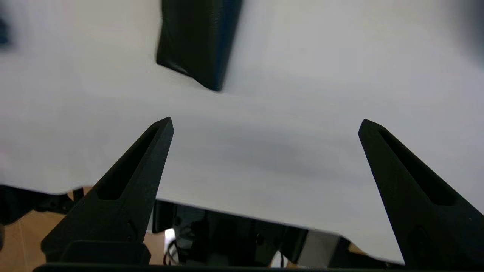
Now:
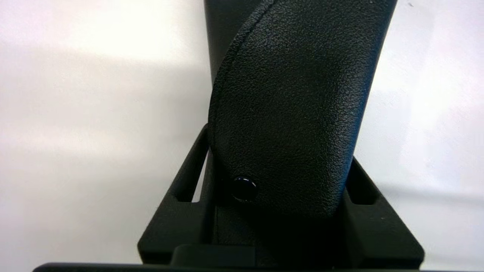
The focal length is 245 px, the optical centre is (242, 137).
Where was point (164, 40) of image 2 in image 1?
out of view
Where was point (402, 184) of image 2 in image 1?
[324, 43]
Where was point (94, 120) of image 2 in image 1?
out of view
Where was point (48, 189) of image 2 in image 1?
[106, 34]
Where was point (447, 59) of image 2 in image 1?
out of view
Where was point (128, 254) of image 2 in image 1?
[151, 79]
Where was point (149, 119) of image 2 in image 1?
out of view
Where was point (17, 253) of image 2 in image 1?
[91, 73]
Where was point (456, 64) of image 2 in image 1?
out of view
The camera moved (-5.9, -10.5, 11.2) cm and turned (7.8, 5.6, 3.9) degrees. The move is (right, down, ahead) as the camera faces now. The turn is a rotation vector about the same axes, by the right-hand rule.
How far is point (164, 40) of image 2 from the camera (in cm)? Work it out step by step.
Match in image 1: out of view, so can't triangulate
Estimated depth ~ 15.6 cm
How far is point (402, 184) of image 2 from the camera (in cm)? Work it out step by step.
Match in image 1: (324, 43)
Lens distortion: small
With the camera's turn undone = (324, 43) rotated by (-7.8, -5.6, -3.9) degrees = (290, 77)
Parallax in x = 290 - 402 = -112 px
Pixels from centre = 290 - 242 = 48 px
Depth = (focal length * move right - pixels from centre * move ahead) / parallax = (245 * (-5.9) - 48 * 11.2) / (-112) = (-1445.5 - 537.6) / (-112) = -1983.1 / (-112) = 17.7 cm
